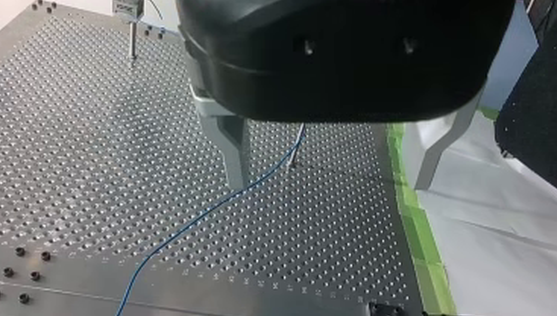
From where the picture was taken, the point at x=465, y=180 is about 0.928 m away.
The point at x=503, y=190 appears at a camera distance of 0.935 m.
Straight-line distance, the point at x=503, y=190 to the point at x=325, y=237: 0.456 m.
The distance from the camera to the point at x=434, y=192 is 0.864 m.
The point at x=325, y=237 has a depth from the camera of 0.703 m.
